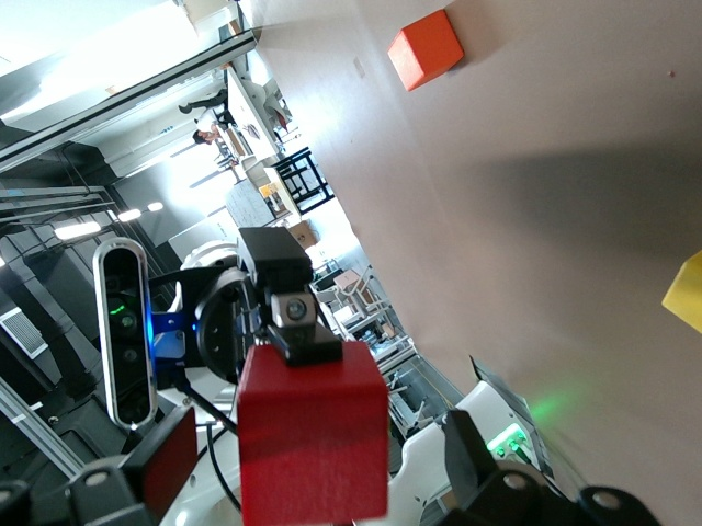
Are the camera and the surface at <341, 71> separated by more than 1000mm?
No.

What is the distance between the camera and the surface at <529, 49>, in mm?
Approx. 333mm.

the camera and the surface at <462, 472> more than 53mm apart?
Yes.

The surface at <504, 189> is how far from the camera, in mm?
Approx. 469mm.

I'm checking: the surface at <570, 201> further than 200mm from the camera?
Yes.

